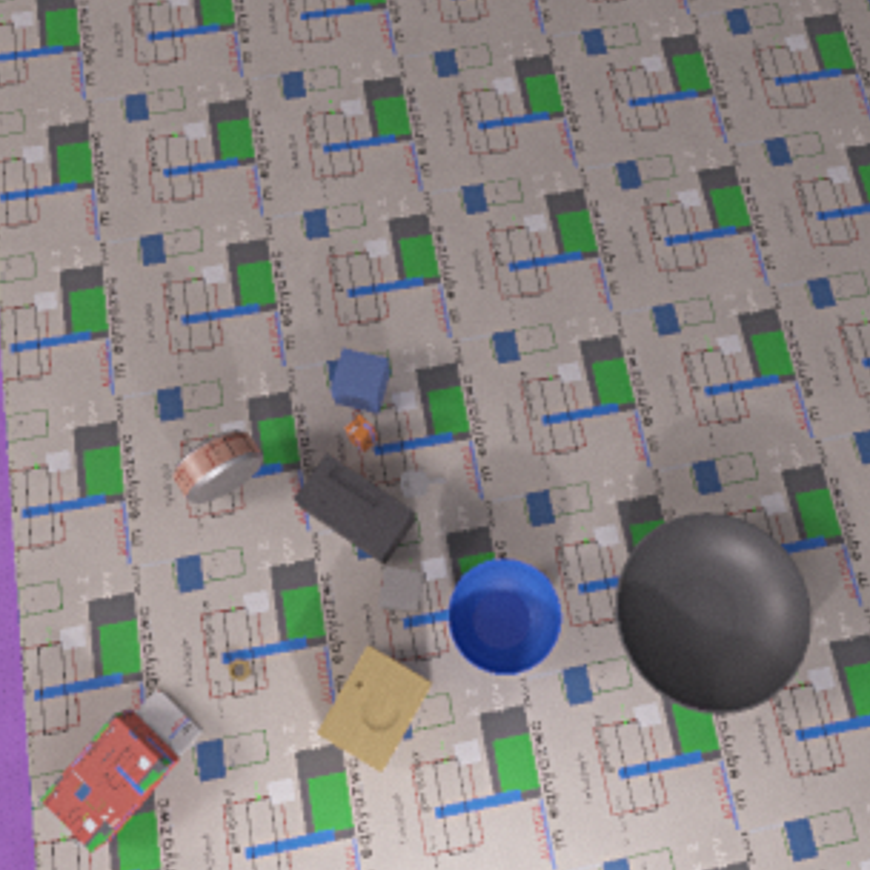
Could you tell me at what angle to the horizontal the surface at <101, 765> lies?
about 12 degrees
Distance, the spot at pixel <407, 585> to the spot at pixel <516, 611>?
about 11.6 cm
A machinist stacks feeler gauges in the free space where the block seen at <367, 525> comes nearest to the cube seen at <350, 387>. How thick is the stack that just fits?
about 6.5 cm
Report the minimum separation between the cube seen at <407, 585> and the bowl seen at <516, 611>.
about 3.1 cm
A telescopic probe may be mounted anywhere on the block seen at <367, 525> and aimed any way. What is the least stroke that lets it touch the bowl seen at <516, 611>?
about 7.5 cm
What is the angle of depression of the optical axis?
about 75 degrees
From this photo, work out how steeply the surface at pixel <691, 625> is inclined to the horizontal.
about 0 degrees
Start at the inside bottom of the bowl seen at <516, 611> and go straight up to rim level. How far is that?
about 5.1 cm
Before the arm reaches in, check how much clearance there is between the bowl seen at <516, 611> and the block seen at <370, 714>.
about 3.7 cm
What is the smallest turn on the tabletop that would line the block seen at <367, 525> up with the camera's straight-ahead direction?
about 53 degrees
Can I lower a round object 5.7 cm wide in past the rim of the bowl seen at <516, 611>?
yes
